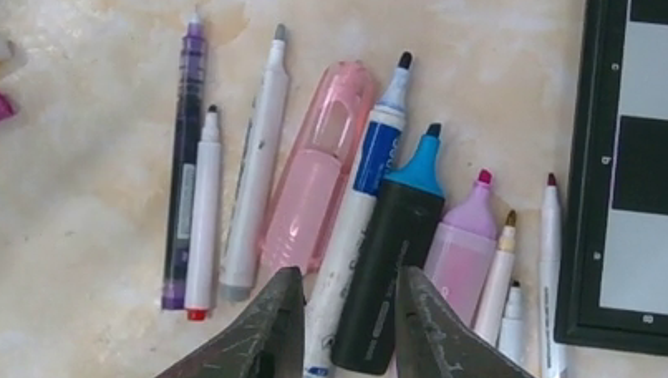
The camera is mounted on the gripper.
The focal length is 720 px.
What distance is the surface at 367,218 from the camera at? Measure in inches. A rough figure will do.
=> Around 11 inches
What distance is the surface at 529,237 from the camera at? Measure in inches. A rough figure will do.
=> Around 11 inches
Estimate how far from the lens the surface at 206,128 is. Measure in inches. A rough figure will do.
=> Around 11 inches
In this picture, how far from the camera is the surface at 173,78? Measure in inches. A rough figure will do.
=> Around 12 inches
How far does the camera sit from the surface at 466,131? Measure in inches. A rough figure will do.
=> Around 11 inches
